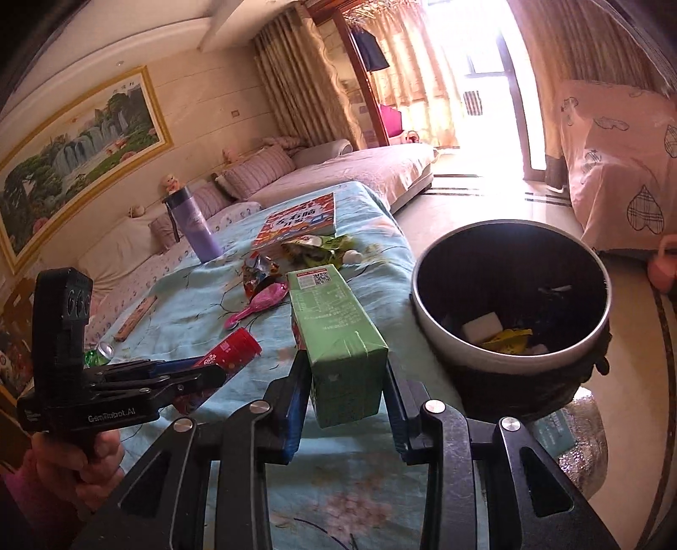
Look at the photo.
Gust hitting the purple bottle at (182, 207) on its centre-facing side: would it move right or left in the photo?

Left

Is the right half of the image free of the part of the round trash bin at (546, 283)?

No

